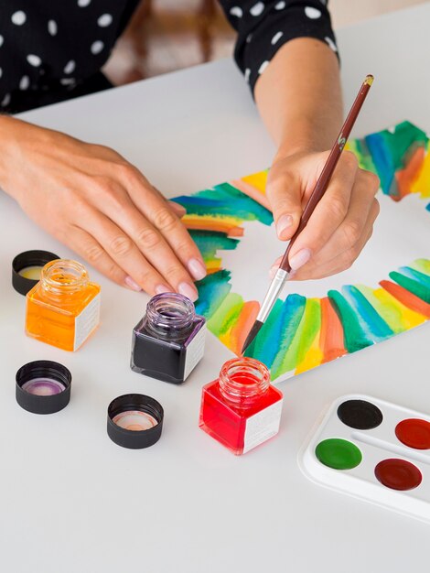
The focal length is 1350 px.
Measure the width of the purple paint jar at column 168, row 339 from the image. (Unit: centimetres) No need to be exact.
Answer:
5 cm
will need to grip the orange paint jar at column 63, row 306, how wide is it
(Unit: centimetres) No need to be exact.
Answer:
5 cm
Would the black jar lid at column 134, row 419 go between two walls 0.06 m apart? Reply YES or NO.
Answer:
YES
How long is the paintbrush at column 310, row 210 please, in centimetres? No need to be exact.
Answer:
20 cm
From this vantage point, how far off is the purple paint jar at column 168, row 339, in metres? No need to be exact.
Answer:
0.85 m
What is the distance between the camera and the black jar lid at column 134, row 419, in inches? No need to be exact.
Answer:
33 in
